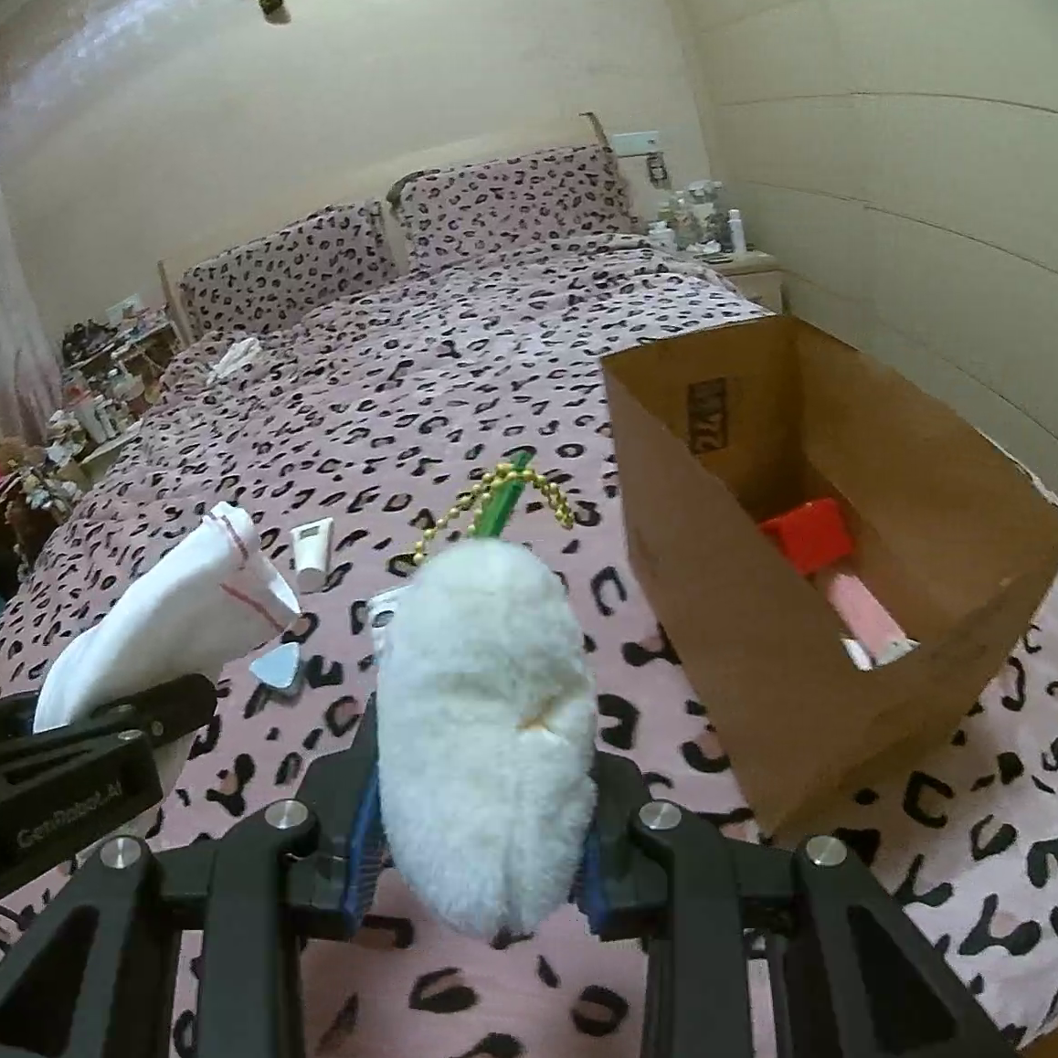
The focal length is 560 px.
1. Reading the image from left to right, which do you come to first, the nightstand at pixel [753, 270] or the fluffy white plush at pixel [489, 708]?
the fluffy white plush
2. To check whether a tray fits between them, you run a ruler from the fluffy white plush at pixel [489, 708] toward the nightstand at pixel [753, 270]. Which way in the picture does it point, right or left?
right
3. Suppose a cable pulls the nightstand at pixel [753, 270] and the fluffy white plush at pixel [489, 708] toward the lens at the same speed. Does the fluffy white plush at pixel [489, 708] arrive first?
yes
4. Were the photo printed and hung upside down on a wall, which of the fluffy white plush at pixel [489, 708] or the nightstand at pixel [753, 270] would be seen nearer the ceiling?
the fluffy white plush
